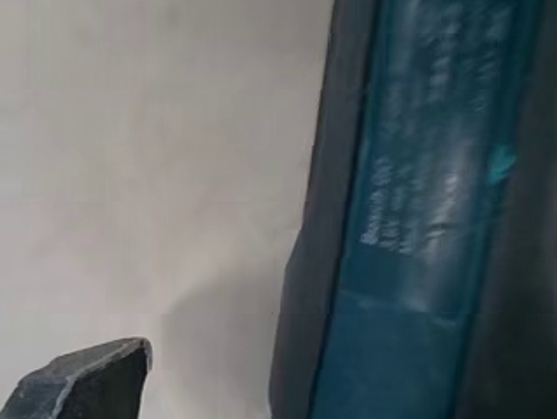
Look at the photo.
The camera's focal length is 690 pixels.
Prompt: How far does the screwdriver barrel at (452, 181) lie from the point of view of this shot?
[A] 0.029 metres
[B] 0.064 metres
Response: [B]

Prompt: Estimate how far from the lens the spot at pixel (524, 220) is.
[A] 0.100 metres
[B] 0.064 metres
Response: [B]

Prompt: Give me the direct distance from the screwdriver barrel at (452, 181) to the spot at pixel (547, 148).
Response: 0.009 metres

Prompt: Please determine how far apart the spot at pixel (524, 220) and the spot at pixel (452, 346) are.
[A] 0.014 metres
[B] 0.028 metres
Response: [A]

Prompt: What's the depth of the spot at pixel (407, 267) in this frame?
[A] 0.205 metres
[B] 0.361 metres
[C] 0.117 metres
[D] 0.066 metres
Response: [D]

